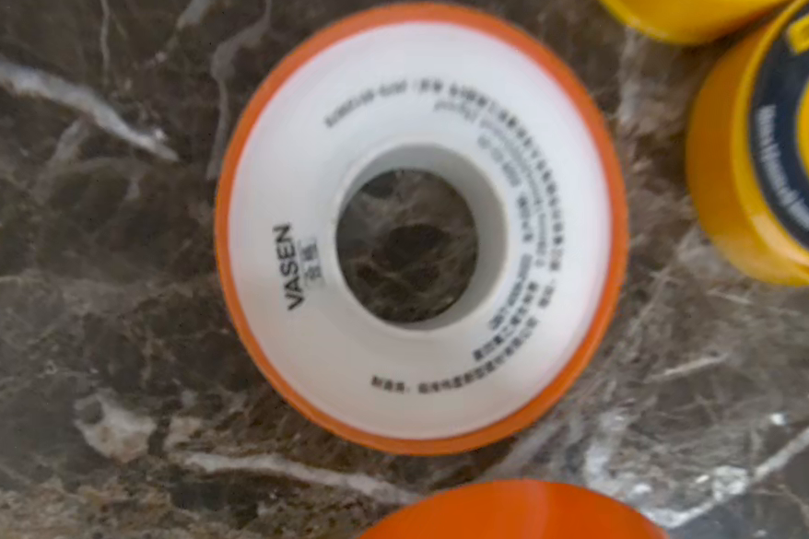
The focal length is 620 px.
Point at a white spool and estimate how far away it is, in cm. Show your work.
Position in the image: (420, 87)
Edge pixels: (217, 229), (625, 229)
Apparent size = 625 − 217 = 408 px
True size ≈ 7.2 cm
Depth = focal length × true size / apparent size = 620 × 7.2 / 408 = 10.9 cm
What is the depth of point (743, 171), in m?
0.116
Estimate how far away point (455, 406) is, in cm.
11.3
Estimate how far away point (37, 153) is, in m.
0.127
